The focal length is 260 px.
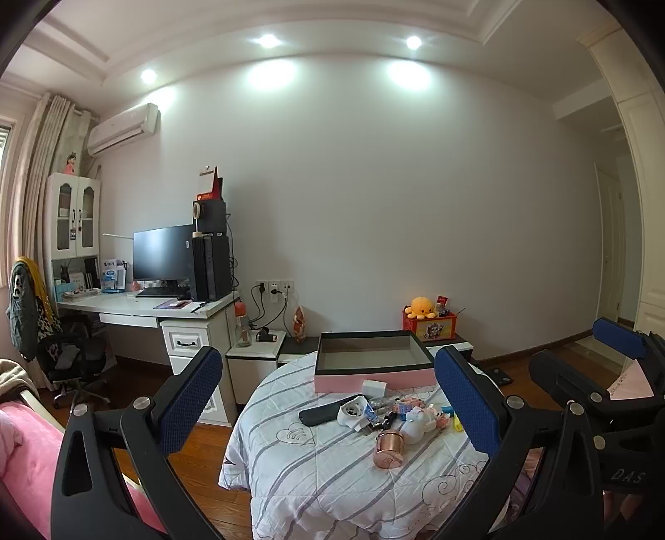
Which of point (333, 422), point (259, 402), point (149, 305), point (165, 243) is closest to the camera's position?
point (333, 422)

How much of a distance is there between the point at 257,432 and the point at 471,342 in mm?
1847

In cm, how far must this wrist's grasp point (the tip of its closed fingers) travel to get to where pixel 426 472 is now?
32.4

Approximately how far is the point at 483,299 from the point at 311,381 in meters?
1.653

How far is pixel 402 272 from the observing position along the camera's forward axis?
1651mm

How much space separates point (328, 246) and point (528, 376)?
6.119 feet

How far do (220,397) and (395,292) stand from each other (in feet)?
4.136

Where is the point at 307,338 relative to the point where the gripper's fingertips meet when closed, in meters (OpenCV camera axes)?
(-0.122, 0.394, 1.512)

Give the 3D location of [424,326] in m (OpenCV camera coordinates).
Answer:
(0.610, 0.326, 1.477)

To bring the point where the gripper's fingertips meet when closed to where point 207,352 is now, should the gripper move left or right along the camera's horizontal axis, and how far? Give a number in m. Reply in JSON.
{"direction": "left", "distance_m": 0.049}

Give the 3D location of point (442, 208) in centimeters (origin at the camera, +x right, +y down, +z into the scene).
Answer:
(80.9, -45.0, 160.7)

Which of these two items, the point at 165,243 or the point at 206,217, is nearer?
the point at 206,217

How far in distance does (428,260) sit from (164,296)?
1761mm

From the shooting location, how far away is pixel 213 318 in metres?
1.208

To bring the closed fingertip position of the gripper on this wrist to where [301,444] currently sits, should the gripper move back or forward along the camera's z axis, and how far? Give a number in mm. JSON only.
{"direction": "forward", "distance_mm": 224}

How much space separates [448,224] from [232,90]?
1.892 m

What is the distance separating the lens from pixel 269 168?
157.7cm

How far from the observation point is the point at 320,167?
1577 mm

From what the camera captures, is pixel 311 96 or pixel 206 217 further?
pixel 311 96

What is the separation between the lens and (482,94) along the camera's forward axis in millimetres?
1496

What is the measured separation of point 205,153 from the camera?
1562mm

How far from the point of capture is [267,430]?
15.27 inches

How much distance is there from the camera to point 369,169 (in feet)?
5.180

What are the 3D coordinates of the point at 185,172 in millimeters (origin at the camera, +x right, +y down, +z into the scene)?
(-1033, -740, 1575)

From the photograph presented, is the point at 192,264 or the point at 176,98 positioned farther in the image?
the point at 176,98

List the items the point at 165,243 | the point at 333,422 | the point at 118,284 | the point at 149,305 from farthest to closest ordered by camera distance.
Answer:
the point at 118,284 > the point at 165,243 > the point at 149,305 > the point at 333,422

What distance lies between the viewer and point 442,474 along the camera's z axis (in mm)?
253
